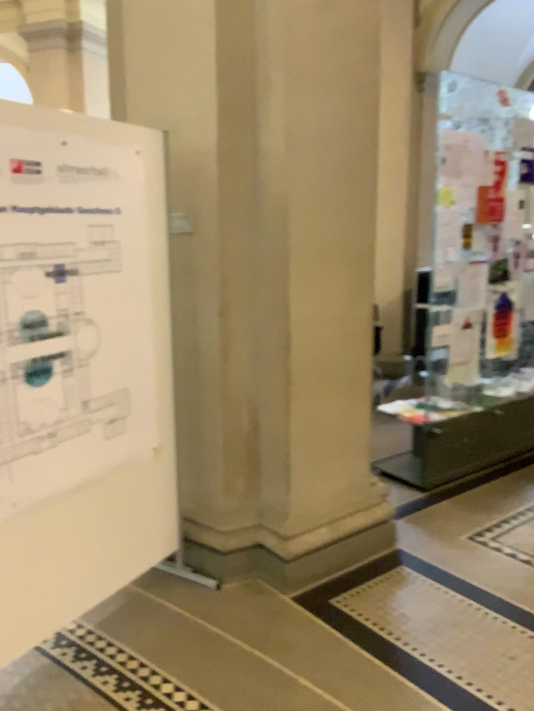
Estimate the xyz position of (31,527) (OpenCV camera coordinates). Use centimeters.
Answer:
(-79, 58, 209)

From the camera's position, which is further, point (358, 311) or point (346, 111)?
point (358, 311)

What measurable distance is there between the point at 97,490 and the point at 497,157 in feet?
9.79

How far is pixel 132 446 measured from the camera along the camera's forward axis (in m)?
2.49

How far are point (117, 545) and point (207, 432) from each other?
63cm

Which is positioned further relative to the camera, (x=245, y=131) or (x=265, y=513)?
(x=265, y=513)

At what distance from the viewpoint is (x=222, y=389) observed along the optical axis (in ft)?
9.09

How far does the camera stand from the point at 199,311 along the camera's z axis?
2.70 m

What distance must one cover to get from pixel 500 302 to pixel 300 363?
1.96m

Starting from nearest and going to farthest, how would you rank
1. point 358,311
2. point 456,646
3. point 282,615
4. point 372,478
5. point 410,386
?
1. point 456,646
2. point 282,615
3. point 358,311
4. point 372,478
5. point 410,386

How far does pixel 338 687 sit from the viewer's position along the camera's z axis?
2.13 m

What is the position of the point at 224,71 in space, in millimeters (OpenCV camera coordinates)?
(-170, -1152, 2526)

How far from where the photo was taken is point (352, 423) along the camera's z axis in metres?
2.96

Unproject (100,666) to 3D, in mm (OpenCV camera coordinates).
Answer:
(-599, 1123, 2245)

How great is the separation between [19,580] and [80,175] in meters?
1.38

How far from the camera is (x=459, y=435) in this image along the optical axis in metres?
3.93

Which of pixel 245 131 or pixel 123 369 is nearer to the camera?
pixel 123 369

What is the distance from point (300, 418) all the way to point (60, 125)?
4.86ft

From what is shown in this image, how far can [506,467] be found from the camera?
423 cm

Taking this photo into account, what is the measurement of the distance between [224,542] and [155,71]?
2.11 m

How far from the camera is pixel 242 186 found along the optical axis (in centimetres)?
263

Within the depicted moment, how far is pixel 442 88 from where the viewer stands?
135 inches

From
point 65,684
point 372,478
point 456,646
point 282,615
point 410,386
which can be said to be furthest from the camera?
point 410,386
